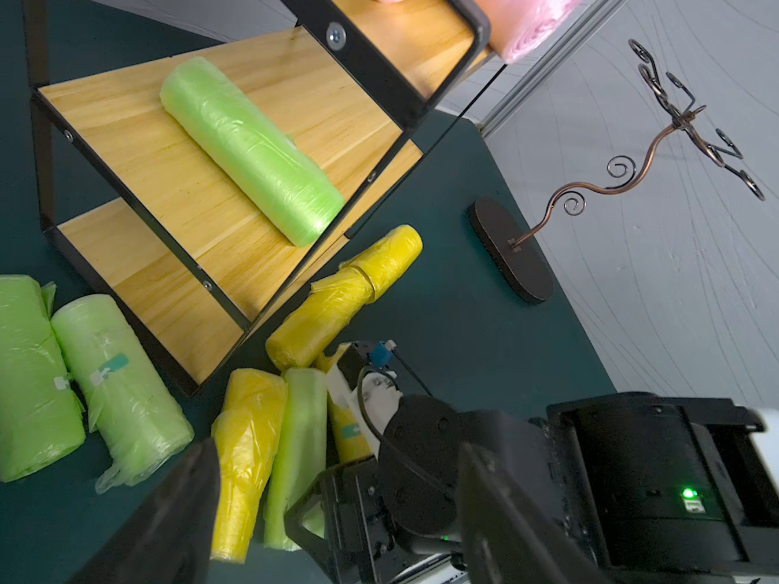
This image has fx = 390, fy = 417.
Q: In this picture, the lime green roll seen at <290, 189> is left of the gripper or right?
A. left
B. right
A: A
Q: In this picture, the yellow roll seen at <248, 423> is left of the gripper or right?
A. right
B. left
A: B
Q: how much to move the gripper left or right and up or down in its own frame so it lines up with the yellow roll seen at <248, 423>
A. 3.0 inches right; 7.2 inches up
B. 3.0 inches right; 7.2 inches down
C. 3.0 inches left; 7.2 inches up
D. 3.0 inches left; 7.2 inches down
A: D
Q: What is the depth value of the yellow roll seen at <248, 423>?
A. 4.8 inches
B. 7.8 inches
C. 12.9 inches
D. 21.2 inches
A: C
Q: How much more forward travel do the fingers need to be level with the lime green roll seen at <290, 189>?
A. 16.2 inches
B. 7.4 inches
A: B
